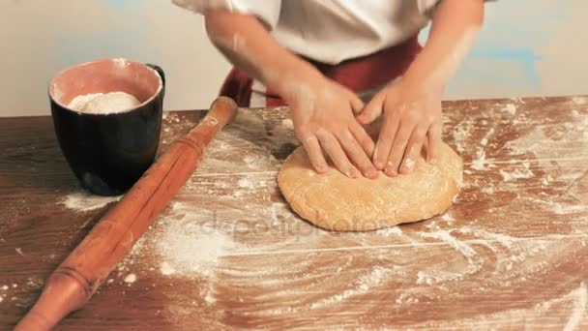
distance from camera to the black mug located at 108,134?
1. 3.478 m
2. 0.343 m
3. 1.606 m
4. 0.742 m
4

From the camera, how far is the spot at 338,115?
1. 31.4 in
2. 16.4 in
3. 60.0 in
1

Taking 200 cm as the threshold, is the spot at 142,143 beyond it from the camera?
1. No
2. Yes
1

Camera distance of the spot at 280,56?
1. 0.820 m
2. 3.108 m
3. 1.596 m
1

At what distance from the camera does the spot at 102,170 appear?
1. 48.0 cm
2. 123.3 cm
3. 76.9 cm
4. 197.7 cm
3

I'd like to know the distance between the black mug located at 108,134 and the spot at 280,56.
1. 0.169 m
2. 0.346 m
1

